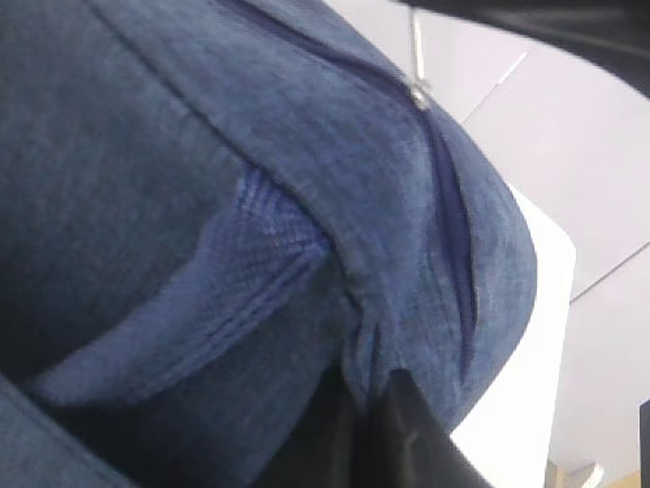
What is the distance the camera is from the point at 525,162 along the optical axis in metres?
1.001

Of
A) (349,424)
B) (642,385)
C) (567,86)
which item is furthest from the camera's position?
(642,385)

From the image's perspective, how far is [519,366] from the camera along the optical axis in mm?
497

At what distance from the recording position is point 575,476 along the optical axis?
147.1cm

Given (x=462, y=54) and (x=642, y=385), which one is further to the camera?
(x=642, y=385)

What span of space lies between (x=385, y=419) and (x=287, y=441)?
1.6cm

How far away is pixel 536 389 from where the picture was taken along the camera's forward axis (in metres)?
0.492

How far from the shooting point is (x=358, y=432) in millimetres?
98

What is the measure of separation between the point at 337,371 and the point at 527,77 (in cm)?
91.0

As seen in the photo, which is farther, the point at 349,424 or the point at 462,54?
the point at 462,54

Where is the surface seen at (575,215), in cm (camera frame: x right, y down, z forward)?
(41.4, -4.7, 104.4)

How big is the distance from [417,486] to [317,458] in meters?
0.014

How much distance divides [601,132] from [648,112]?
0.067 m

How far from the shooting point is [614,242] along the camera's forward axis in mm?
1065

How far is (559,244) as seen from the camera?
714 millimetres

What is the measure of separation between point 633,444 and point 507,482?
45.57 inches

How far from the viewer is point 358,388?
10.5 cm

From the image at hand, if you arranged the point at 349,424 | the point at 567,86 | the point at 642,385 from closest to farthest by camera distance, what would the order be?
the point at 349,424 < the point at 567,86 < the point at 642,385

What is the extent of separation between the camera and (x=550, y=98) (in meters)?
0.931

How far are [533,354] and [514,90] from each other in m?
0.543

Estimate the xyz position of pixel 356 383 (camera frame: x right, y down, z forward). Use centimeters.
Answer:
(0.5, 2.3, 10.5)

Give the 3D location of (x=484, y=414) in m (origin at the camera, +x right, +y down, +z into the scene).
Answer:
(0.107, 0.115, 0.427)
